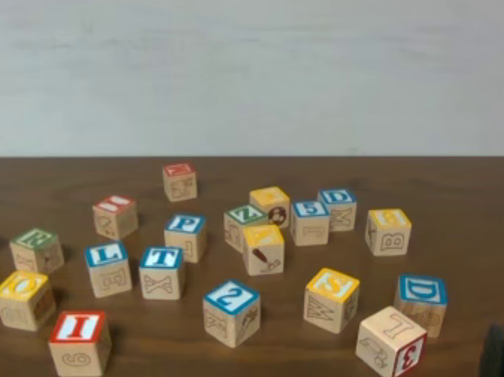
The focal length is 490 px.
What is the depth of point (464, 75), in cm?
56.7
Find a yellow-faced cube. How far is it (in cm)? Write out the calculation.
Position in the image: (330, 307)
Endpoints: (320, 327), (341, 273)
Size in the image = √((341 − 320)² + (327 − 273)²) = 58 px
True size ≈ 4.2 cm
Distance = focal length × true size / size in the image = 490 × 4.2 / 58 = 35.5 cm
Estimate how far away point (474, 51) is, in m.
0.552
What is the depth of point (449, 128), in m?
0.601
